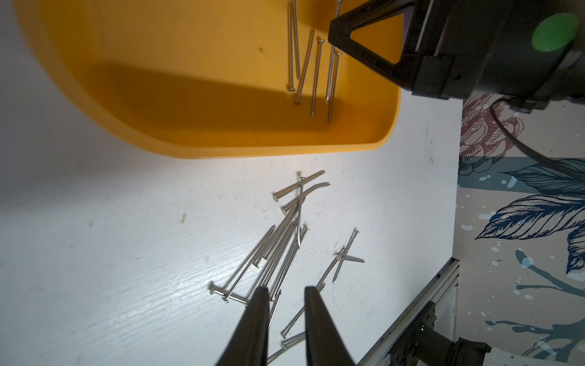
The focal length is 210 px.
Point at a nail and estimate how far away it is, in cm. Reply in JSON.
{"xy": [301, 83], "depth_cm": 20.6}
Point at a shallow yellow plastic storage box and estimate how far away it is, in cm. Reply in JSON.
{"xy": [173, 70], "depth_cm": 14.1}
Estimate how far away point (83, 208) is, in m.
0.122
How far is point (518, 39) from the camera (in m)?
0.097
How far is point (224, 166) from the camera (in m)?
0.170
